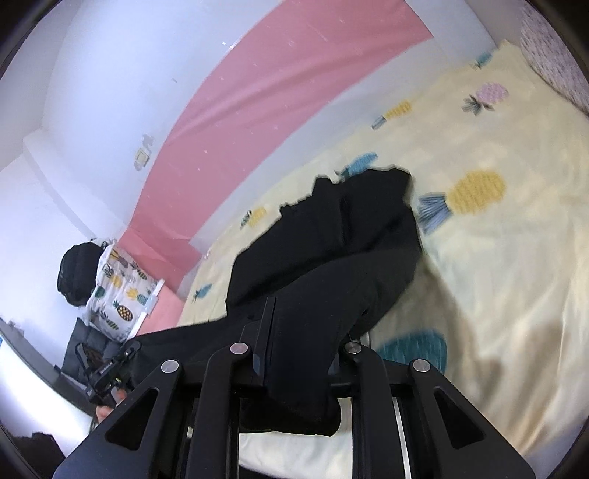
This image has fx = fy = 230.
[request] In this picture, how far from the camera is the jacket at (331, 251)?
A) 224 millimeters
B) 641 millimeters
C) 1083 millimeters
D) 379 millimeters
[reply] D
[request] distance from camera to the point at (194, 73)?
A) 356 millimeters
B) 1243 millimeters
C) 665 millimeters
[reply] C
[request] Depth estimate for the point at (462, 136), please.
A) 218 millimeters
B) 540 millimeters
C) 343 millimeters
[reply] C
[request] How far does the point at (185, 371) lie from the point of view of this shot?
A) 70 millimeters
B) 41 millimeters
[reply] A
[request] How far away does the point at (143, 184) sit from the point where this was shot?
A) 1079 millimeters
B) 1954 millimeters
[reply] A
